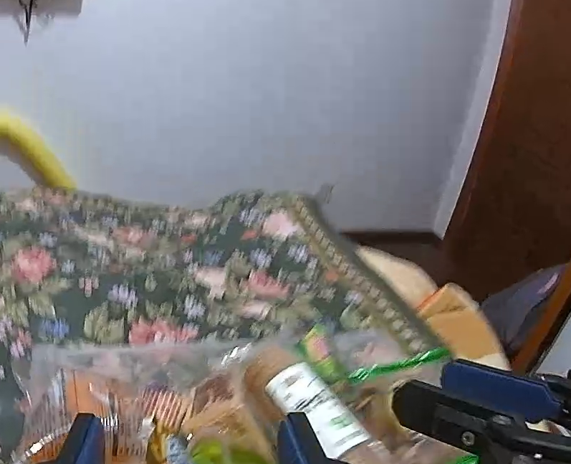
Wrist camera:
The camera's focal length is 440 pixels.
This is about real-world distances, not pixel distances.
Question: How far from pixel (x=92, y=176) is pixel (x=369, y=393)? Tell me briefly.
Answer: approx 1.278 meters

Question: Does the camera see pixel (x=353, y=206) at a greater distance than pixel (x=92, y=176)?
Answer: Yes.

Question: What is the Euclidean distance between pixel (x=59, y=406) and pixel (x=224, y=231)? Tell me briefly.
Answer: Straight line: 0.431 meters.

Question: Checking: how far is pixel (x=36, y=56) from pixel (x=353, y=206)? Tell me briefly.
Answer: ~1.430 meters

